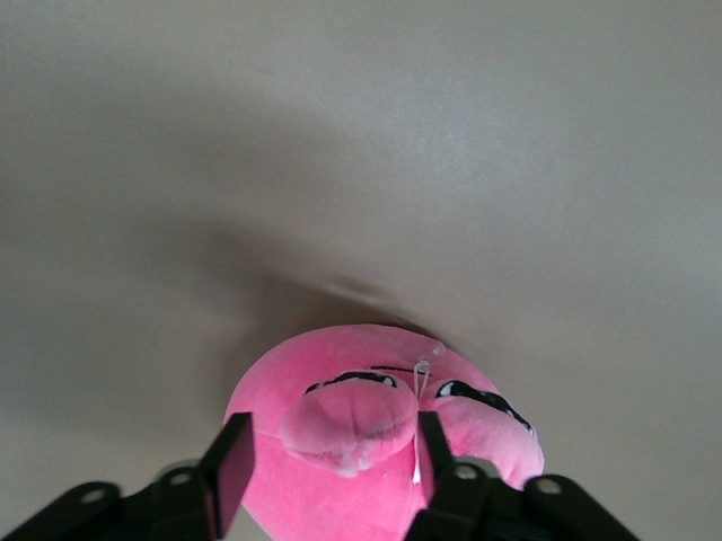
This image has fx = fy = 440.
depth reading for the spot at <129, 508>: 108 mm.
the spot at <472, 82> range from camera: 278 mm.
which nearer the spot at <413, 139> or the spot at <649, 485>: The spot at <413, 139>.
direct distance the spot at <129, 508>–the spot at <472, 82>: 279 mm.
